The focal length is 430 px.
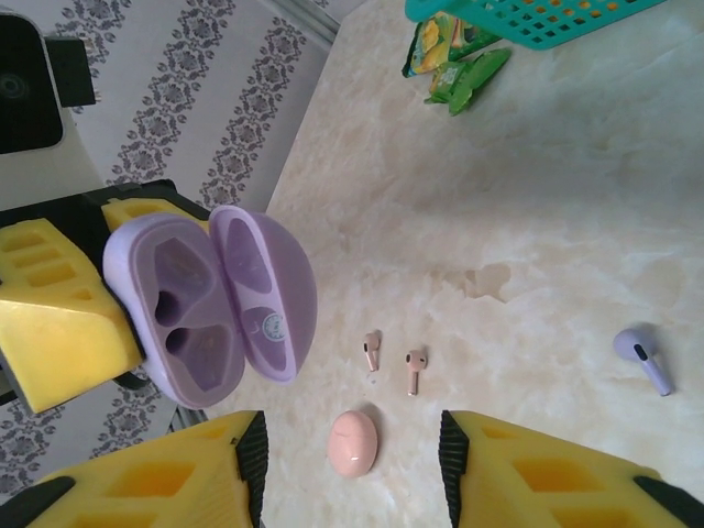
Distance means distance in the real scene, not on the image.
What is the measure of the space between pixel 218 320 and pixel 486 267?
23.5 cm

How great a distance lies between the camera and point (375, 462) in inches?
12.75

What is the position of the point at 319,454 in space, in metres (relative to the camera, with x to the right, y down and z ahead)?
(-0.029, 0.165, 0.382)

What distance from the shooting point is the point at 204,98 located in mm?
726

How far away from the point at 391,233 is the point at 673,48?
243 millimetres

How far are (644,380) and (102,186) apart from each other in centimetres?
25.7

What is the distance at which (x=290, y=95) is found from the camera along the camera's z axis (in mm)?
800

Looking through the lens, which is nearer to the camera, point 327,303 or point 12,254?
point 12,254

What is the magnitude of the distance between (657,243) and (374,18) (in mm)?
580

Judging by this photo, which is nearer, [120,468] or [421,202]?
[120,468]

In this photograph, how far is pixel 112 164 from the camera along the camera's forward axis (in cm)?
67.1

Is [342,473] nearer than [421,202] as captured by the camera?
Yes

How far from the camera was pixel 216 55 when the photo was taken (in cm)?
72.7

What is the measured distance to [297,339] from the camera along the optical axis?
0.345 ft

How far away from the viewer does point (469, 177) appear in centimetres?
35.2

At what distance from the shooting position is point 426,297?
34.3 cm

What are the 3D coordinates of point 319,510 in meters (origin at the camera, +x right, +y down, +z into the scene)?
(-0.027, 0.200, 0.355)

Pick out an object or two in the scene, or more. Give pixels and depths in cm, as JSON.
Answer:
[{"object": "pale lilac plastic earbud", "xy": [642, 354], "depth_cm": 19.4}, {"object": "closed pink oval case", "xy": [353, 442], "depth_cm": 32.3}]
